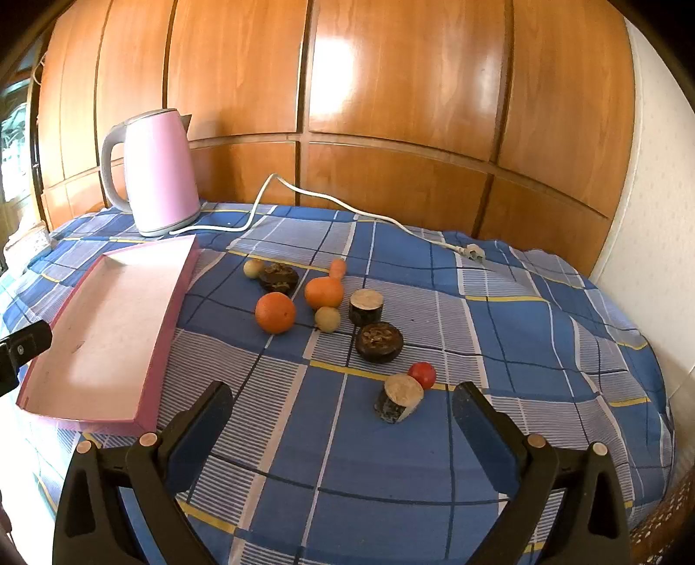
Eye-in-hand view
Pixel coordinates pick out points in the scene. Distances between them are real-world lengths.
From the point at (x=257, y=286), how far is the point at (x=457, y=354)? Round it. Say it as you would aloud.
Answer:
twenty-four centimetres
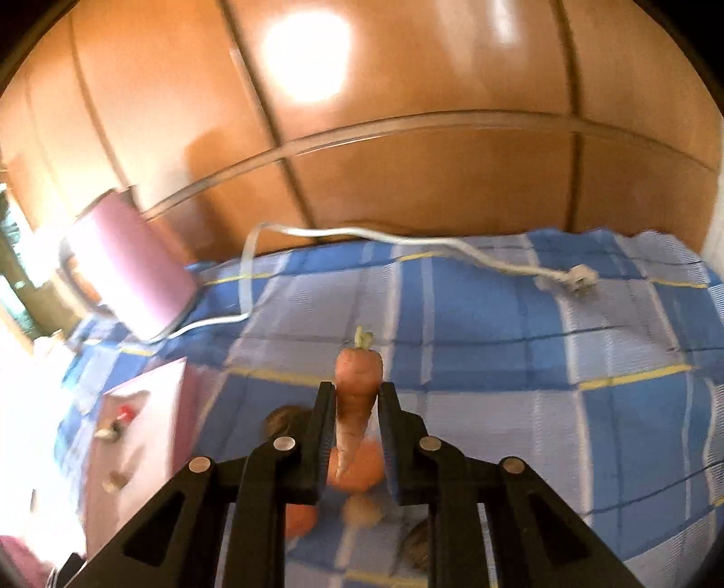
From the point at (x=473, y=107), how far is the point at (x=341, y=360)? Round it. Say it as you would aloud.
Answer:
thirty centimetres
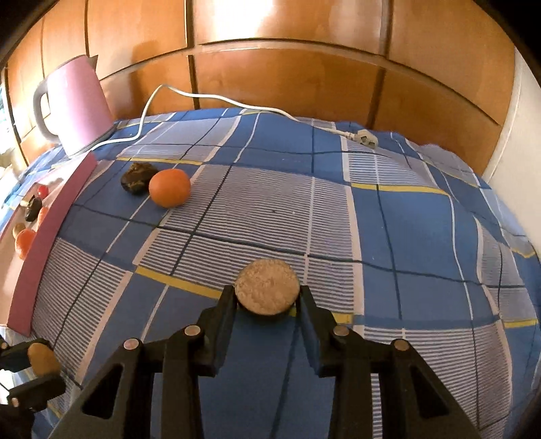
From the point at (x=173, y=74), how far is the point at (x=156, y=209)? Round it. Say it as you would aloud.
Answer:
thirty-eight centimetres
